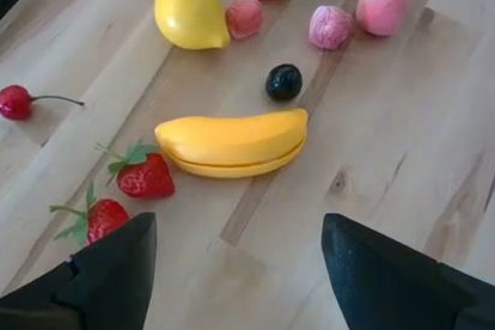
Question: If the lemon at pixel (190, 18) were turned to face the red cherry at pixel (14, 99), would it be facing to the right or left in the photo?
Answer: Left.

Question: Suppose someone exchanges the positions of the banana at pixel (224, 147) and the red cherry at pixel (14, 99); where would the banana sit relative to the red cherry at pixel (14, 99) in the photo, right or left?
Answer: Left.

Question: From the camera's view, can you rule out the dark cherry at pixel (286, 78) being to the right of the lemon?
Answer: No.

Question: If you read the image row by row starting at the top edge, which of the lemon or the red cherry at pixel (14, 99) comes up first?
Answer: The lemon.

